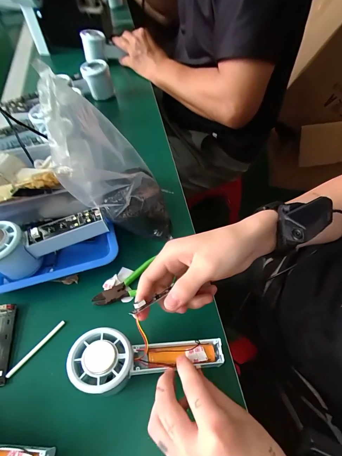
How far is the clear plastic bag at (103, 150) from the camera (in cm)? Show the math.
Opposite edges: (36, 62), (169, 237)
Real size ~ 27.8 cm
Apparent size = sqrt((169 - 36)**2 + (237 - 62)**2) = 220 px
Focal length ~ 250 px
Depth = focal length * real size / apparent size = 250 * 27.8 / 220 = 31.6 cm
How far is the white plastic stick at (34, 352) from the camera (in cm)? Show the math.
Opposite edges: (5, 378), (64, 321)
Real size ~ 9.5 cm
Apparent size = sqrt((64 - 5)**2 + (378 - 321)**2) = 82 px
Depth = focal length * real size / apparent size = 250 * 9.5 / 82 = 29.0 cm
